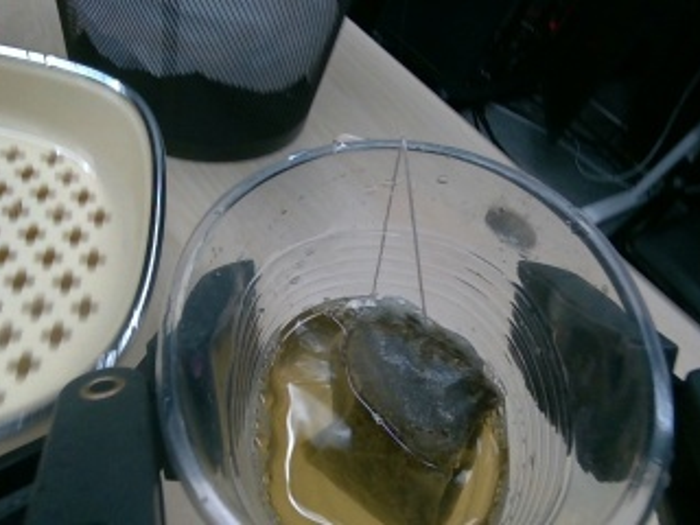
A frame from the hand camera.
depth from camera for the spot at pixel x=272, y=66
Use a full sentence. The spot at pixel x=272, y=66 has a depth from the camera of 1.0 feet.
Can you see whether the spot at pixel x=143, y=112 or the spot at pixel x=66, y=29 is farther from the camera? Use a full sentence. Ranking the spot at pixel x=143, y=112 and the spot at pixel x=66, y=29 by depth, the farther comes out as the spot at pixel x=66, y=29.
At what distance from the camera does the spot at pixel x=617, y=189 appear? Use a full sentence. Measured from the camera, the spot at pixel x=617, y=189 is 6.2 feet away.
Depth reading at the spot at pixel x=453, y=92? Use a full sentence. Looking through the camera, the spot at pixel x=453, y=92 is about 6.1 feet away.
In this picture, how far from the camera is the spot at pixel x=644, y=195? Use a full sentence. From where the picture was taken, the spot at pixel x=644, y=195 is about 5.9 feet away.
